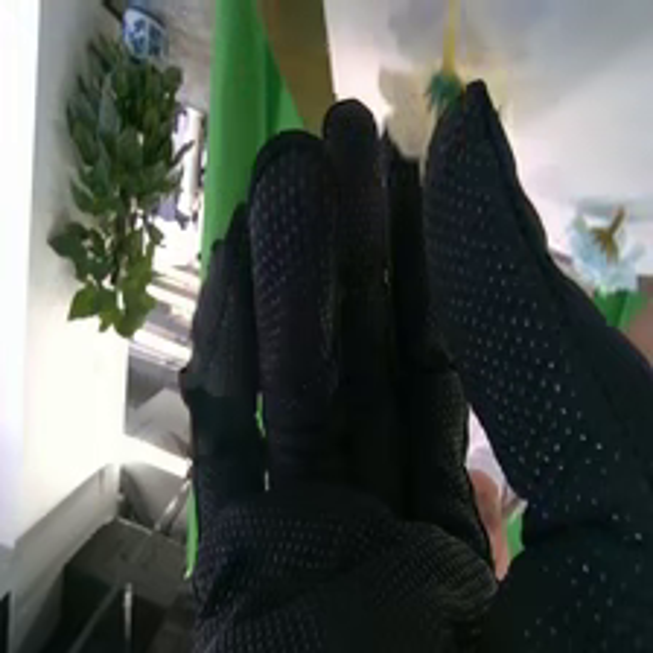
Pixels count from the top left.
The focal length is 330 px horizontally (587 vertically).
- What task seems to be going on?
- It isn't clear, but gloved fingers are held up close to the camera, and no object can be seen in their grip.
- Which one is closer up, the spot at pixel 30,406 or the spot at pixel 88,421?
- the spot at pixel 30,406
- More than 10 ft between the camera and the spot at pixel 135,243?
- no
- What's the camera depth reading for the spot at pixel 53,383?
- about 7.0 ft
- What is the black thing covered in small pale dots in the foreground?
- A black dotted glove
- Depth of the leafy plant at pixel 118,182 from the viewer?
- about 6.9 ft
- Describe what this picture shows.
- Black gloved fingers with pale dots fill the middle of a sideways-looking indoor view, with a leafy green plant on the left, bright green material behind, and a pale blue flower-like object on the right.
